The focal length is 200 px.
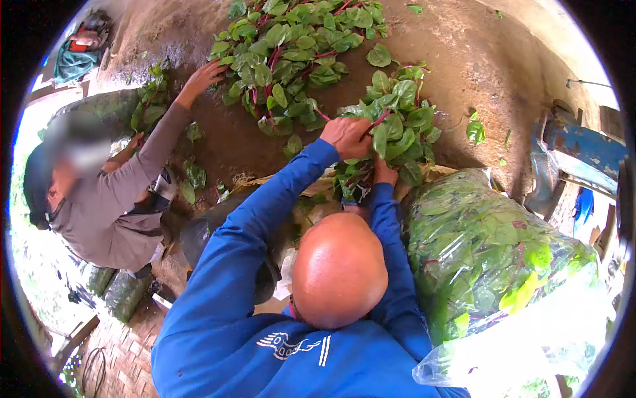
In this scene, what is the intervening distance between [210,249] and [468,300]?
0.374m

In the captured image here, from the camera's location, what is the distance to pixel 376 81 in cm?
40.2

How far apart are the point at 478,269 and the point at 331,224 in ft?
0.720

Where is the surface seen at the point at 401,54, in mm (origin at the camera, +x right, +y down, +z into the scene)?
(226, -439, 425)

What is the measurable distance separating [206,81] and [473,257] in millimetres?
797

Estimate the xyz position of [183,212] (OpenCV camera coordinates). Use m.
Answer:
(-0.624, 0.022, 0.755)

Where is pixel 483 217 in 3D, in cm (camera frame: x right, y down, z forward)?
(27.5, 1.6, 26.6)

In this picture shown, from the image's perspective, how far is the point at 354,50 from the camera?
17.39 inches

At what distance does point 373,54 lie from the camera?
0.433 metres

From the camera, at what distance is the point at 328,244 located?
19.3 cm

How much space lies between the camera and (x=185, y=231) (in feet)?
2.653

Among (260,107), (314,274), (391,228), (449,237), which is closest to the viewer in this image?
(314,274)

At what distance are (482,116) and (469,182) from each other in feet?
0.839

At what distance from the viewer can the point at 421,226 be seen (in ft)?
1.301

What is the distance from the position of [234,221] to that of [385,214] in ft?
0.972

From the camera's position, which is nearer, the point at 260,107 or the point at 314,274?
the point at 314,274

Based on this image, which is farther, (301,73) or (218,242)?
(301,73)

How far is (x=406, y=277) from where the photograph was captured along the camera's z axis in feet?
1.115

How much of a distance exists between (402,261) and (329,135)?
0.940ft

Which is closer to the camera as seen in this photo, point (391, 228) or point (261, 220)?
point (261, 220)

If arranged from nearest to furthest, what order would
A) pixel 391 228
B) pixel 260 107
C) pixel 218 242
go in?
pixel 218 242
pixel 391 228
pixel 260 107

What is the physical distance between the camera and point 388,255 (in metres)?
0.374

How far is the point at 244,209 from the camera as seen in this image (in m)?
0.329
